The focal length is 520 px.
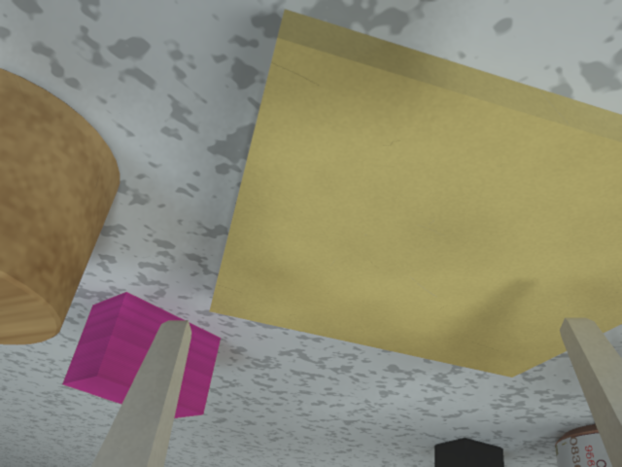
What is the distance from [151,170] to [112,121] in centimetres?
1.6

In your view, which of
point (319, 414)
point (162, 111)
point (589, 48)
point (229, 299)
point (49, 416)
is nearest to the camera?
point (589, 48)

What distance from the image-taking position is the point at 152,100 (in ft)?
0.340

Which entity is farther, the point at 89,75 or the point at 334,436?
the point at 334,436

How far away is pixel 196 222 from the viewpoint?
139 millimetres

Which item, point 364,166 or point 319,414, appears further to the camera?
point 319,414

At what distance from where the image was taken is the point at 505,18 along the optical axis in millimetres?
80

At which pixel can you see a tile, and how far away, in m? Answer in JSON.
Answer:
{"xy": [423, 205], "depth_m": 0.109}

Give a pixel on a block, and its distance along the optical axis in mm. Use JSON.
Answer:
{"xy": [125, 347], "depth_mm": 174}

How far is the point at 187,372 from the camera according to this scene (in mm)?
190

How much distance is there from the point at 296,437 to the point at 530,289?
9.65 inches

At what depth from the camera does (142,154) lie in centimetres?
11.8

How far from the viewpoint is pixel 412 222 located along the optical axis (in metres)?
0.114

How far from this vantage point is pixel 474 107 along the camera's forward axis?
8.6cm

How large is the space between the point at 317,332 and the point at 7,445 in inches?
19.65

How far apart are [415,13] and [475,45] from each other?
0.46 inches

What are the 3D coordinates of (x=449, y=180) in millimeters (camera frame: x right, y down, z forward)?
(27, -10, 101)

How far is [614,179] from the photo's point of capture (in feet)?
0.314

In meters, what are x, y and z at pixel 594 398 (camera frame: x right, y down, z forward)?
(0.052, 0.030, 0.096)
